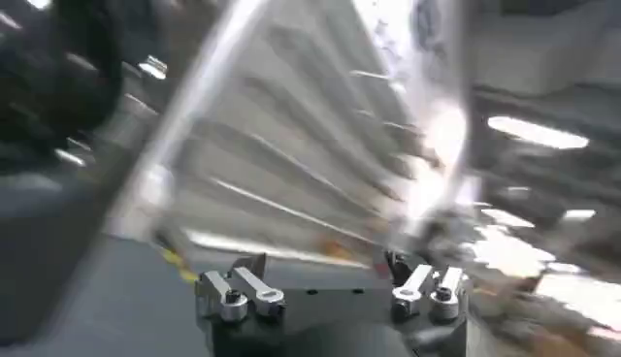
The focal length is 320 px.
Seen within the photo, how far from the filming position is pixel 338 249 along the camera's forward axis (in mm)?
3509

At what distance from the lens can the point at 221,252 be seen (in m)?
1.978

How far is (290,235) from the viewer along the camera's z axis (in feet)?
9.243
